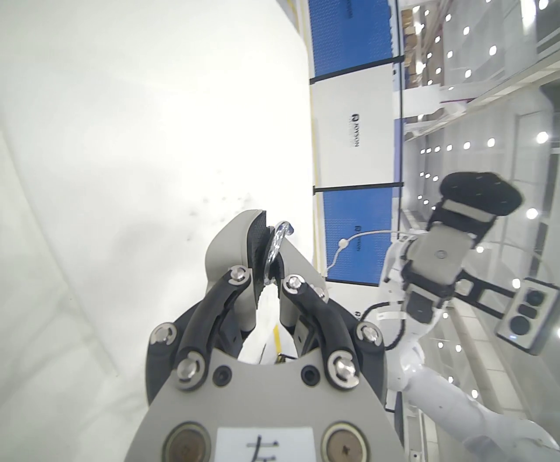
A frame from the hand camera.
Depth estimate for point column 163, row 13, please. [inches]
6.0 inches
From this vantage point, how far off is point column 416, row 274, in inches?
8.6 inches
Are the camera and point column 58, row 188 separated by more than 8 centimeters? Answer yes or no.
Yes
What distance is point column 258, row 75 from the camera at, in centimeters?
29.8 centimeters
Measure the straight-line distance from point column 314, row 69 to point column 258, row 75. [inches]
122.2 inches
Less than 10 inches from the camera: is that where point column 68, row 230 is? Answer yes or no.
Yes
